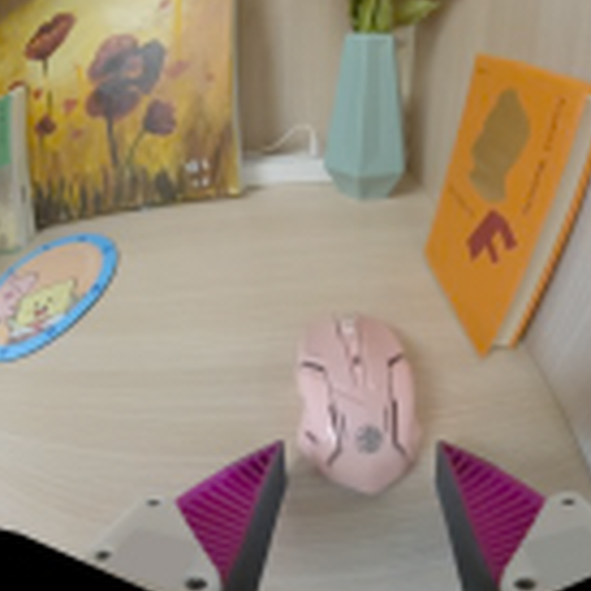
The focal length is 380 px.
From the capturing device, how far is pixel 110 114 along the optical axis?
0.401 meters

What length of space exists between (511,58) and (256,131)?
0.368 meters

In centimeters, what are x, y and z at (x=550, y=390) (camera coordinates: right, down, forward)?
(17.1, 6.6, 21.0)

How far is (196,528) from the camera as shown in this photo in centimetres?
8.9

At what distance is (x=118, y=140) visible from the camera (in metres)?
0.418

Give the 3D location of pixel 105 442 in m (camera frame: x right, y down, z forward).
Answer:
(-0.127, 0.092, 0.208)

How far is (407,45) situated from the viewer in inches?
16.60

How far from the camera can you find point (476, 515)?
0.088 metres

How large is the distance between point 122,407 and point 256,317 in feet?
0.405

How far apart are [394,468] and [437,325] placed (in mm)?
134

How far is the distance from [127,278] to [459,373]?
31.0 cm

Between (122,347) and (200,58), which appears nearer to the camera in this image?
(122,347)

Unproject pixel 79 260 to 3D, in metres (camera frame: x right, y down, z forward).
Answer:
(-0.253, -0.040, 0.383)

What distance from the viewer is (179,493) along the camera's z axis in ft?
0.598

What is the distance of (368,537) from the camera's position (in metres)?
0.157

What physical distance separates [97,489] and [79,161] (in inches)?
16.67

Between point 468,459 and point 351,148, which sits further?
point 351,148

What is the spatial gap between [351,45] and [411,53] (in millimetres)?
155

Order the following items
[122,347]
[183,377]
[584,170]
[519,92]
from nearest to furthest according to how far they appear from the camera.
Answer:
[584,170], [519,92], [183,377], [122,347]

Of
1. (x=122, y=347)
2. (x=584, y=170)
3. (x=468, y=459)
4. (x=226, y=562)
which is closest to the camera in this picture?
(x=226, y=562)

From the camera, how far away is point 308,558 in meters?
0.151

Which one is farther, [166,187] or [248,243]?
[166,187]

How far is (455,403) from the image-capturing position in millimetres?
214
